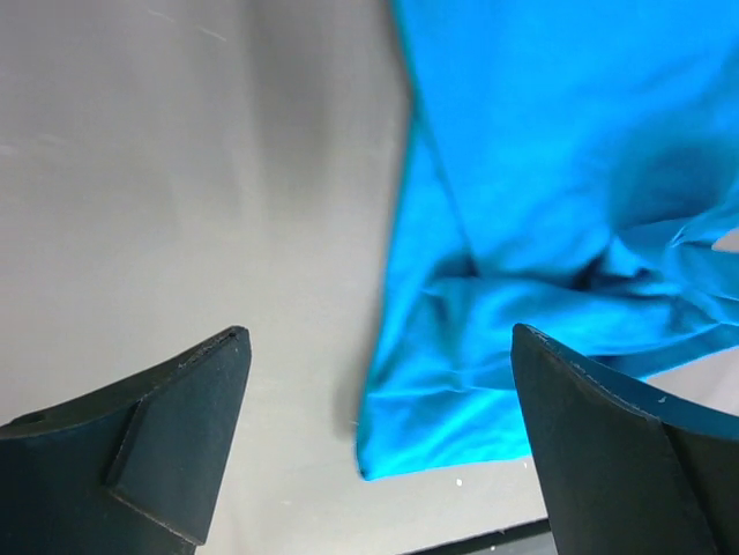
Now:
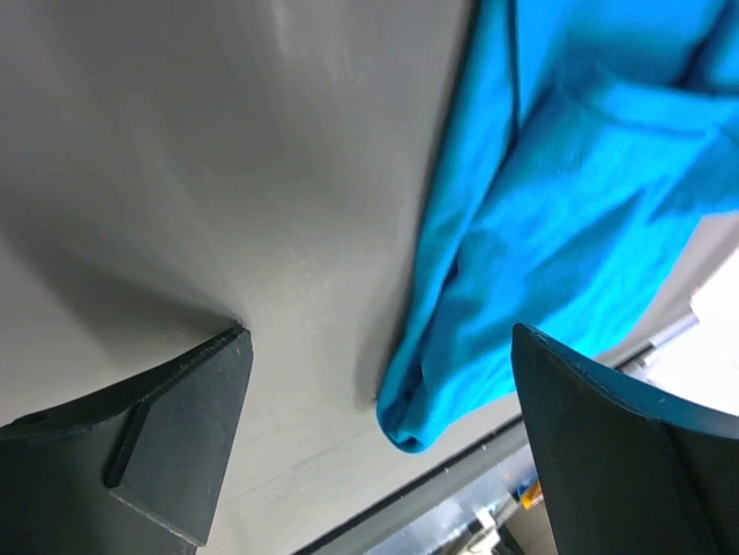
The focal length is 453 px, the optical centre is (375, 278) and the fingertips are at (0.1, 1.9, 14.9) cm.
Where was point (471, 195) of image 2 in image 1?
[421, 258]
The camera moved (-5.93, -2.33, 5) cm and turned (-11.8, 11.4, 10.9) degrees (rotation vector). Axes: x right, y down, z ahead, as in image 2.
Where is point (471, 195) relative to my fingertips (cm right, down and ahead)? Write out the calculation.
Same point in image 1: (421, 258)
Lens distortion: small
With the camera's turn undone = (421, 258) rotated by (11.8, -11.4, -10.9) degrees = (317, 163)
Shift in x = 317 − 471 = -154 px
Pixels from centre = 317 − 375 = -58 px
Depth = (focal length × move right − pixels from centre × move ahead) / shift = (453 × (-5.93) − (-58) × 5) / (-154) = (-2686.29 − (-290)) / (-154) = -2396.29 / (-154) = 15.6 cm
Right of the camera = (x − centre x) × depth / focal length = (471 − 375) × 15.6 / 453 = 3.3 cm
Down from the camera = (y − centre y) × depth / focal length = (195 − 278) × 15.6 / 453 = -2.9 cm
Offset = (right, down, depth) − fingertips = (3.3, -2.9, 15.6) − (0.1, 1.9, 14.9) = (3.2, -4.8, 0.7) cm
Would closing now pinch that exact spot? no
